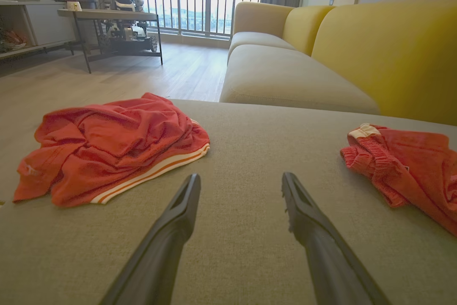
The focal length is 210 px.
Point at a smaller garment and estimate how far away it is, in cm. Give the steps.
Position in the image: (417, 170)
Endpoints: (414, 205), (446, 136)
Size in the image = sqrt((446 - 414)**2 + (205 - 136)**2) = 76 px
Actual size ~ 8.2 cm
Depth = focal length * actual size / size in the image = 210 * 8.2 / 76 = 22.7 cm
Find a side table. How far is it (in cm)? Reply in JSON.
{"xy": [112, 17], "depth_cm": 151.4}
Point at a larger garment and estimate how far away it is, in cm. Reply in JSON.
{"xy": [108, 143], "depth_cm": 24.0}
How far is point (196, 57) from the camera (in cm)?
242.6
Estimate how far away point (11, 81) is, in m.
1.376
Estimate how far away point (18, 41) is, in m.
1.529
